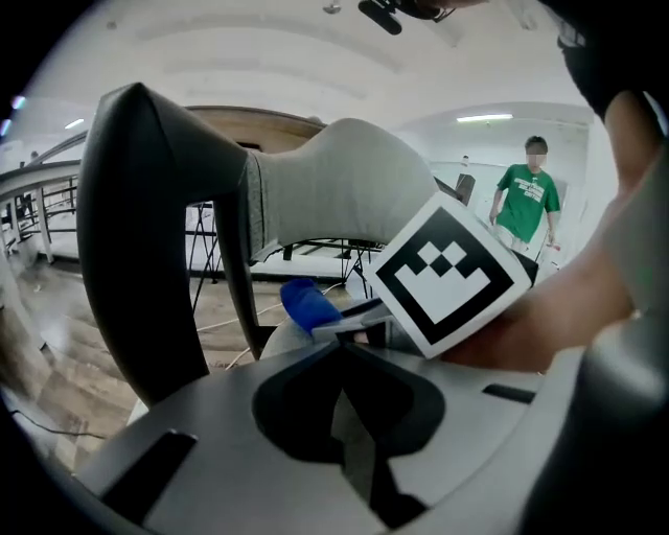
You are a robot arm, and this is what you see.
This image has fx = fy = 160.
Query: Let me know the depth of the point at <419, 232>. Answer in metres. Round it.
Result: 0.08m.
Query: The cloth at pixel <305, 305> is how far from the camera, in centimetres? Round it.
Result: 19cm.
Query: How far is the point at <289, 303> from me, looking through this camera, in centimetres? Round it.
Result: 20cm.
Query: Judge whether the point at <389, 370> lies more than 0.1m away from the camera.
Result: Nope.
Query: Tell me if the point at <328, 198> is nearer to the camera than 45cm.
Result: Yep.
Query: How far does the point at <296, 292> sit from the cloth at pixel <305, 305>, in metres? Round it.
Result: 0.03m.
